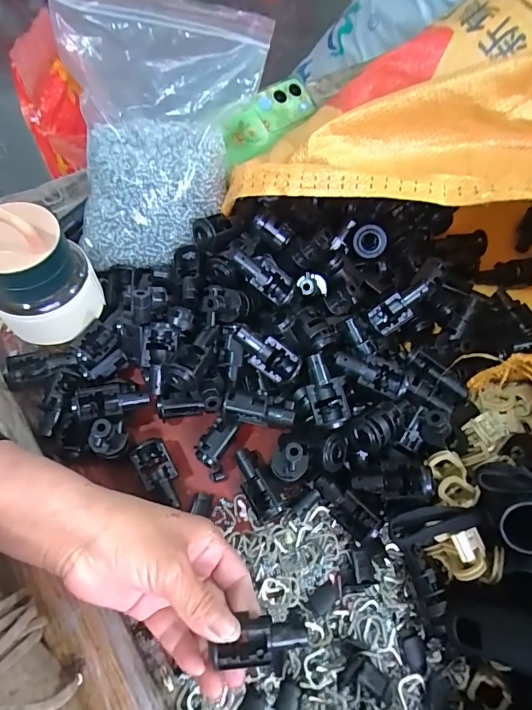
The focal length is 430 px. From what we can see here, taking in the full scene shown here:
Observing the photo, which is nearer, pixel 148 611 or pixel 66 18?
pixel 148 611

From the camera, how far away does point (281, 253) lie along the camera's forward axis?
0.37m

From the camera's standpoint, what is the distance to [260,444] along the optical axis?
0.35 m

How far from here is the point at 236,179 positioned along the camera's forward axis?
13.22 inches

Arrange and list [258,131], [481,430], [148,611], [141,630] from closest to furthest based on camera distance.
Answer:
[148,611], [141,630], [481,430], [258,131]

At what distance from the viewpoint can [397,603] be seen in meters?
0.29

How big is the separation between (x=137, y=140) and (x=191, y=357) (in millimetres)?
190

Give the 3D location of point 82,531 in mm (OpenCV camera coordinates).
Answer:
(-96, 92, 225)

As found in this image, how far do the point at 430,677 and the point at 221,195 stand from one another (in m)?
0.39

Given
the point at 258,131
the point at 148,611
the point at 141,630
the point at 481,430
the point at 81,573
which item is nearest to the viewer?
the point at 81,573

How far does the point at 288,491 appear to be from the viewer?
332 millimetres

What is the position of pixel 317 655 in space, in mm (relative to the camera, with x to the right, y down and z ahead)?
(33, 192, 274)

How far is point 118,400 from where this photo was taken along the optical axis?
32.5 centimetres

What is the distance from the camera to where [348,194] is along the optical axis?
305mm

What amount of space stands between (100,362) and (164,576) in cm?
17.9

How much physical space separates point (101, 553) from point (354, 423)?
175mm

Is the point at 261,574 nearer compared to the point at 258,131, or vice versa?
the point at 261,574

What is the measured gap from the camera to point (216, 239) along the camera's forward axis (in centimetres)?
35.4

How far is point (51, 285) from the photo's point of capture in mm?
304

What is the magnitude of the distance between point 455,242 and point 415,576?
0.31 metres

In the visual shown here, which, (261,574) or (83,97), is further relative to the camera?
(83,97)

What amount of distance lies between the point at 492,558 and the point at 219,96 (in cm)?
40.0

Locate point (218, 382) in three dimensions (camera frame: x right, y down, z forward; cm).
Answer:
(-3.5, 2.1, 31.9)
